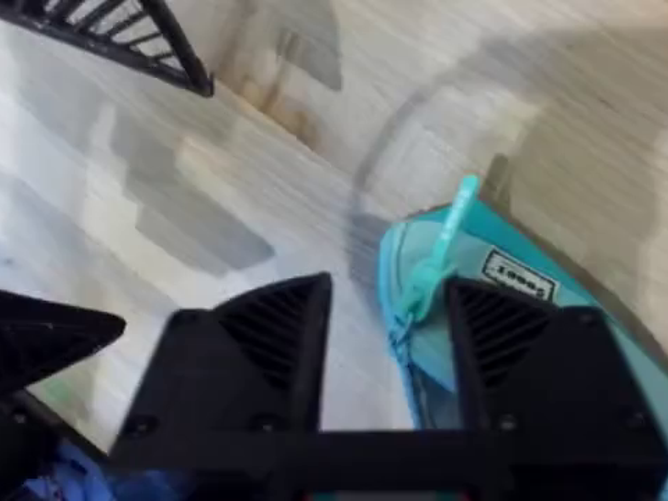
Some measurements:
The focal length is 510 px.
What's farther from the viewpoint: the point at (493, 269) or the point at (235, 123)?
The point at (235, 123).
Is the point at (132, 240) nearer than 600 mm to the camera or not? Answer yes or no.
Yes.
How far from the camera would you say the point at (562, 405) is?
About 112 mm.
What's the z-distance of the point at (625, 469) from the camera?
About 97 mm.
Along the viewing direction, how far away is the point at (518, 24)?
About 226 mm.
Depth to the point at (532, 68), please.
About 229 mm.
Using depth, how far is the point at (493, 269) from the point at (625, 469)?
About 132 mm.
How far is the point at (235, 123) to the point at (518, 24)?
About 156 mm.
